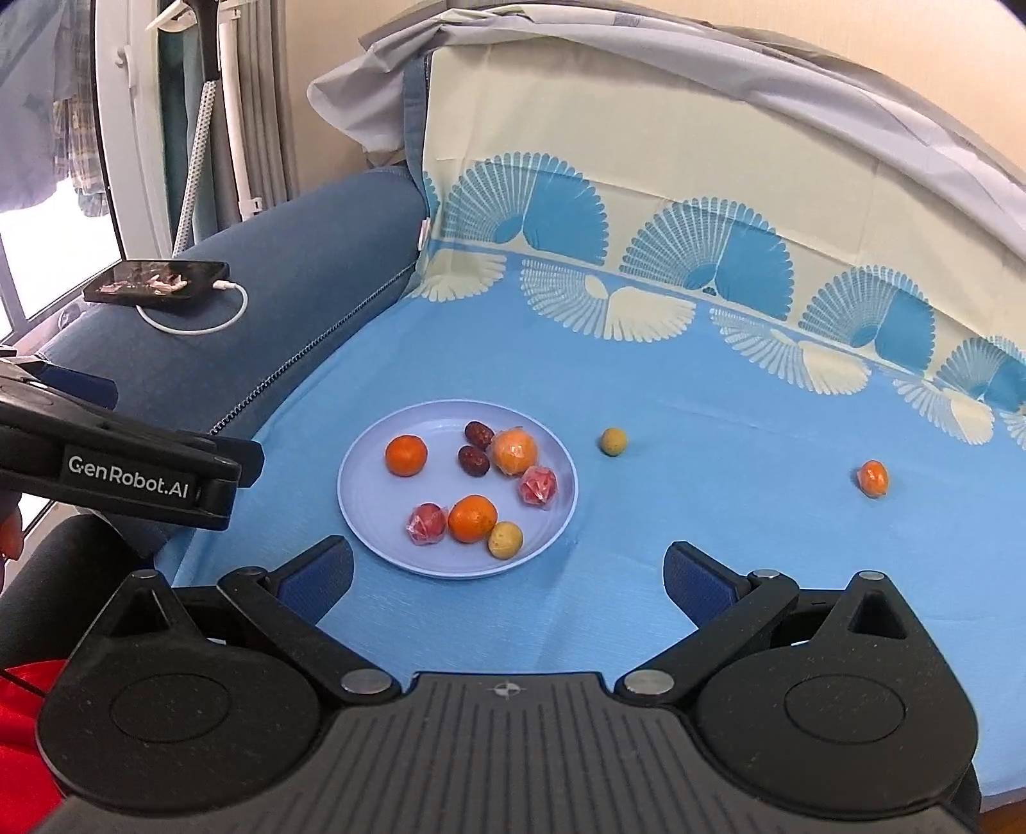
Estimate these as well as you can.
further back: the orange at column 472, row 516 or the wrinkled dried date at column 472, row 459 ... The wrinkled dried date.
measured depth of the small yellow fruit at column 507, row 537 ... 34 cm.
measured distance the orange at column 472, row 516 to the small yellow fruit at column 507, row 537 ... 3 cm.
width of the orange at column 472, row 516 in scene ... 4 cm.
